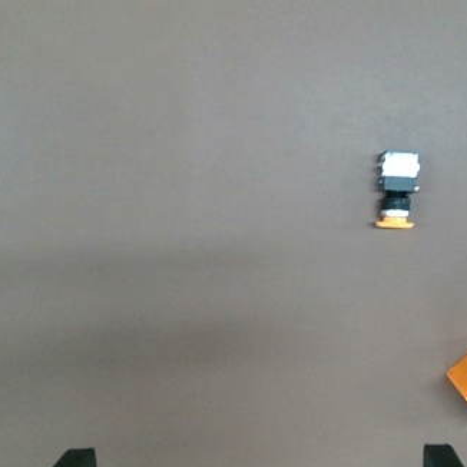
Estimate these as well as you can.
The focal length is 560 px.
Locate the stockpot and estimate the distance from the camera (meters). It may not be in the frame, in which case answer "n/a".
n/a
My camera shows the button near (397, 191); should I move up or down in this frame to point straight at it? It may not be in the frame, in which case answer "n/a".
up
